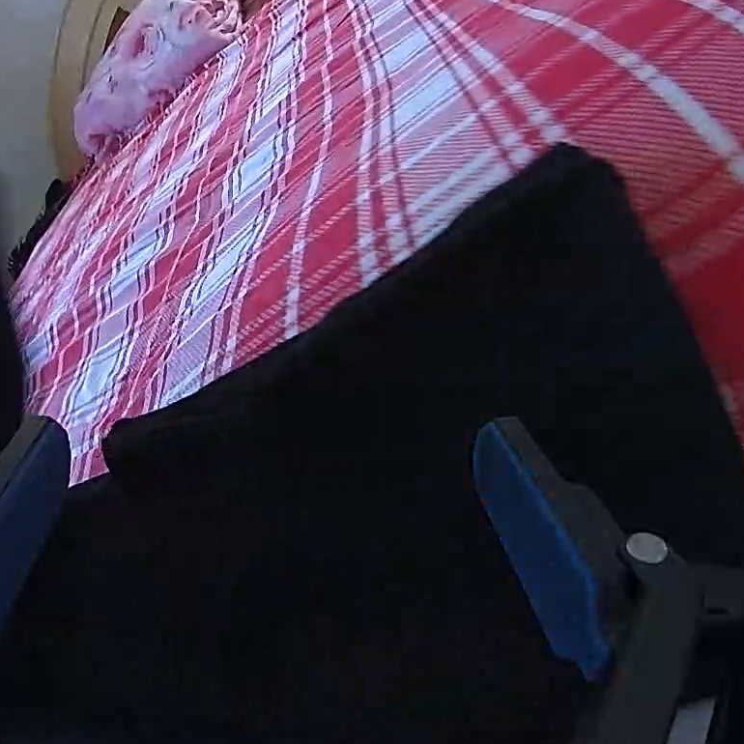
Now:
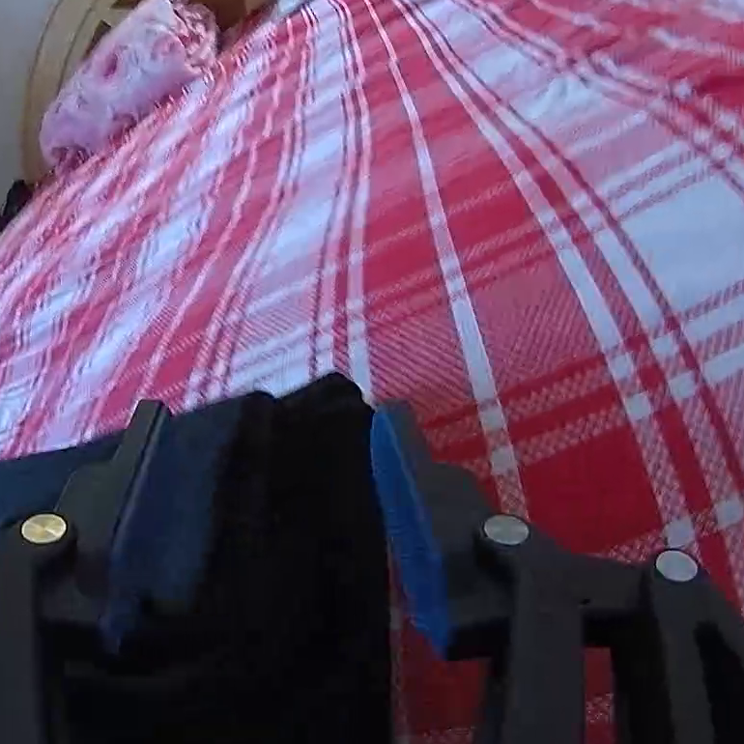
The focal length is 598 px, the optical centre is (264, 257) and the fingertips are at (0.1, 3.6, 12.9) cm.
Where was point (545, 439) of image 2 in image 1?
out of view
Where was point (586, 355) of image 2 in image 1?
out of view
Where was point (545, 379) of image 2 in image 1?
out of view
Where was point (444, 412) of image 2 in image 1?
[692, 175]
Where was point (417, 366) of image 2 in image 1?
[641, 144]
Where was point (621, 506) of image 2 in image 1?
out of view
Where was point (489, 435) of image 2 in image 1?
out of view
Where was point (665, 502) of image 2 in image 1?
out of view
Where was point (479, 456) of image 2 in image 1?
out of view
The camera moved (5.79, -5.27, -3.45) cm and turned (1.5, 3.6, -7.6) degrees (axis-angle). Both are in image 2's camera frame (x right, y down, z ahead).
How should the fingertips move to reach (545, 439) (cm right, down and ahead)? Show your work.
Match in image 1: out of view, so can't triangulate
Depth by eye ≈ 14.8 cm
Right of the camera ≈ 7.8 cm
Down from the camera ≈ 5.1 cm
From the fingertips = (right, down, depth) − fingertips = (7.8, 5.1, 14.8) − (0.1, 3.6, 12.9) = (7.7, 1.5, 1.9) cm
Between the fingers? no
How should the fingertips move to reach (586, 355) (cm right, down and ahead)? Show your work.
Match in image 1: out of view, so can't triangulate
Depth by eye ≈ 15.8 cm
Right of the camera ≈ 9.6 cm
Down from the camera ≈ 2.9 cm
From the fingertips = (right, down, depth) − fingertips = (9.6, 2.9, 15.8) − (0.1, 3.6, 12.9) = (9.5, -0.7, 2.9) cm
Between the fingers? no
